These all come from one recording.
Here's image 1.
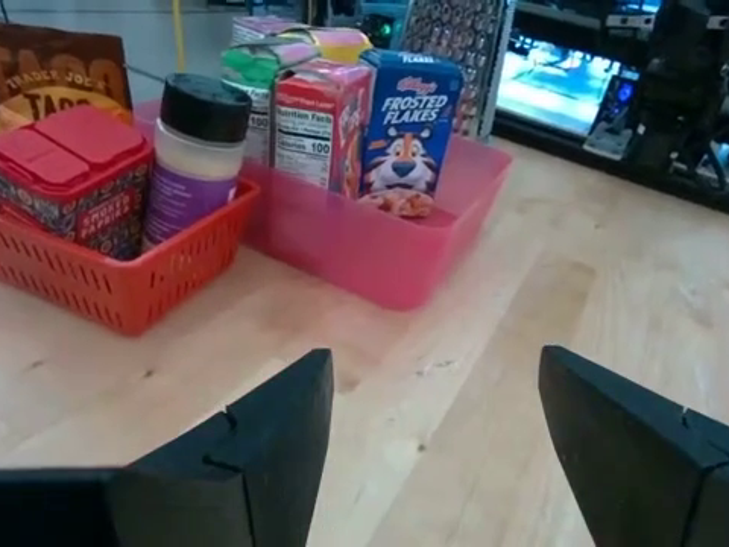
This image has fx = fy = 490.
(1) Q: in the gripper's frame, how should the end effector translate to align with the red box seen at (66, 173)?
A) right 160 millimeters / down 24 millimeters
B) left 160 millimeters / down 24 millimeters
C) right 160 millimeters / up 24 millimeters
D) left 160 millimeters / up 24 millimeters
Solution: D
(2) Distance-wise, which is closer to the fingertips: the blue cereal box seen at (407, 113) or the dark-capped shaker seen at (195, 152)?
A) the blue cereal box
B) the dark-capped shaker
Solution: B
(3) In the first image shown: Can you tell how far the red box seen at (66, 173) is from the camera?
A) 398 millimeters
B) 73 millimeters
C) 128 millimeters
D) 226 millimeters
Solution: D
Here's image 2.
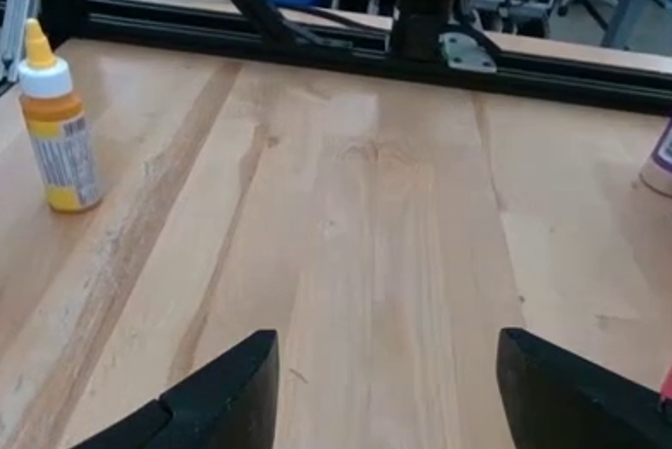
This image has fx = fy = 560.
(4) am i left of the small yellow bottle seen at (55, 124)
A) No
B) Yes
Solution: A
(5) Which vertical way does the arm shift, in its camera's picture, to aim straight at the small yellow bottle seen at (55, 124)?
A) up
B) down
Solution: A
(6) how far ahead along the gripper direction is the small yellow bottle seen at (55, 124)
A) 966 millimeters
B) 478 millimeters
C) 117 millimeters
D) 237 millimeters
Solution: D
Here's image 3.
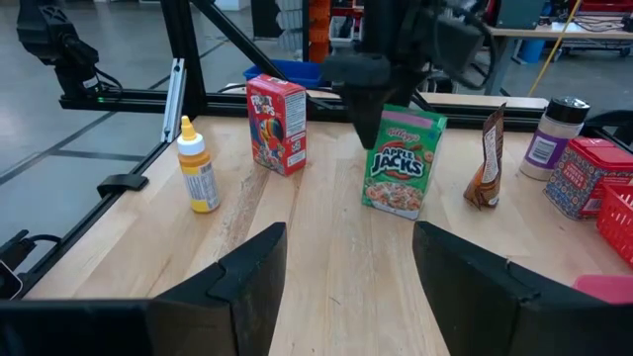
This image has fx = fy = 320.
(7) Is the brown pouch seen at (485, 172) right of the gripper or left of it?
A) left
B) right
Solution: B
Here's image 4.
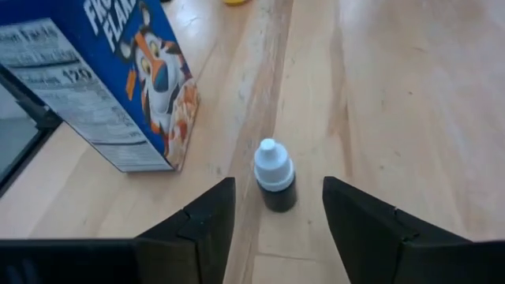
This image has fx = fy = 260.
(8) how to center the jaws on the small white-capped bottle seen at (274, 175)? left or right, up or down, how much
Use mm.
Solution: Left 2 millimeters / up 6 millimeters
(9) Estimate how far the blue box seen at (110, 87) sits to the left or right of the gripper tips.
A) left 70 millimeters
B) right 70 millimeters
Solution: A
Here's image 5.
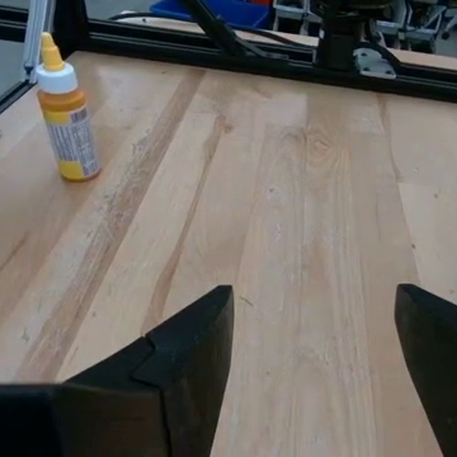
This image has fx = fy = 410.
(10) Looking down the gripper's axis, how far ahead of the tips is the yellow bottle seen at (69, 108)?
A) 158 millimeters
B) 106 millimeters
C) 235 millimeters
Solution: C
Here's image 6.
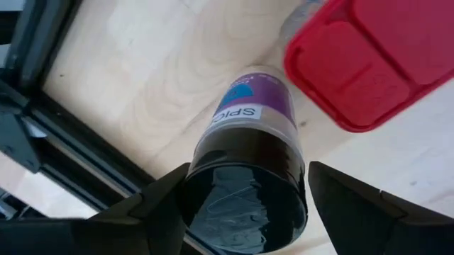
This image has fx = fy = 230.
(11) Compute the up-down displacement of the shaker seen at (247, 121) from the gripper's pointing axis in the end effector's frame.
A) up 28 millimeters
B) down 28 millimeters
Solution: A
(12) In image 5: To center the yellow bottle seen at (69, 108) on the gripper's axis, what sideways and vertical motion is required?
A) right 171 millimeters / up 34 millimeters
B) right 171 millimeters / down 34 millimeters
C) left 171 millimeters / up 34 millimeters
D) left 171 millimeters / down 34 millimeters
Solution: C
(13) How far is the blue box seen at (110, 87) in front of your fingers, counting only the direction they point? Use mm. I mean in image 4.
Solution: 11 millimeters
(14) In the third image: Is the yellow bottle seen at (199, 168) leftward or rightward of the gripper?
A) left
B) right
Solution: A
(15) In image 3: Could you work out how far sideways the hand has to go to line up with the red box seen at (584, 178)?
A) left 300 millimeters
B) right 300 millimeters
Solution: B
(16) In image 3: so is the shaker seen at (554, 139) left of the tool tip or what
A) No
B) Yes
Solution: A
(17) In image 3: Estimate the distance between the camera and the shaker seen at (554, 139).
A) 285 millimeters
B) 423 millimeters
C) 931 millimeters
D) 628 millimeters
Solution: B
